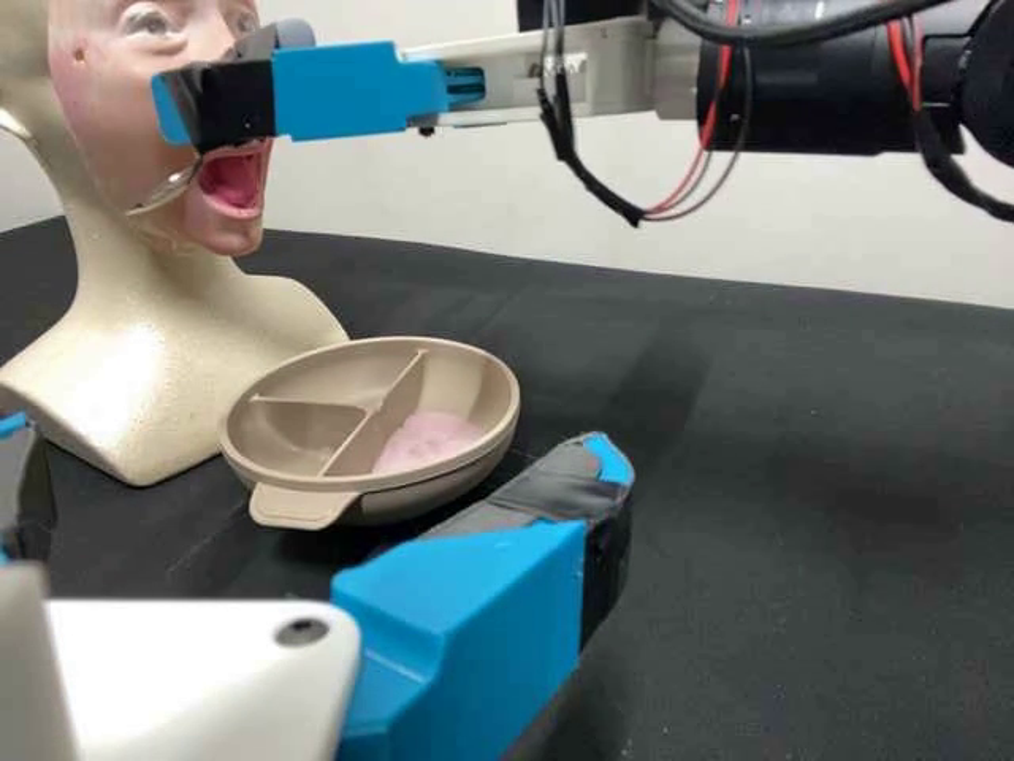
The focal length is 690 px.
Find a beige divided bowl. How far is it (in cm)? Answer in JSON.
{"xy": [308, 432], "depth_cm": 41.6}
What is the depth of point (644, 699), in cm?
28.0
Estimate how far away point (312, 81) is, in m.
0.280
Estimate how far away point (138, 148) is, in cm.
36.1
